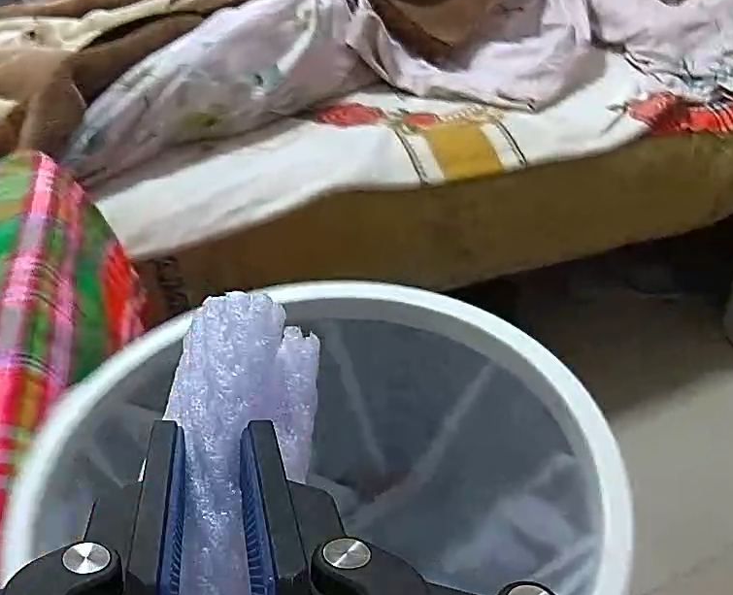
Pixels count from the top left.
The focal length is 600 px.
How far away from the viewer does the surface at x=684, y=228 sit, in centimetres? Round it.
80 centimetres
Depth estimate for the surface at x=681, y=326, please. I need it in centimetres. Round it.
98 centimetres
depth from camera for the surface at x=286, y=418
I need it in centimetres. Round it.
13 centimetres
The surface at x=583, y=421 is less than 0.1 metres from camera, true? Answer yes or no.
no
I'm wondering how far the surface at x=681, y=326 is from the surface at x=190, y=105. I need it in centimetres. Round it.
89 centimetres
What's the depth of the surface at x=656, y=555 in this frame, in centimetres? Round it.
67 centimetres
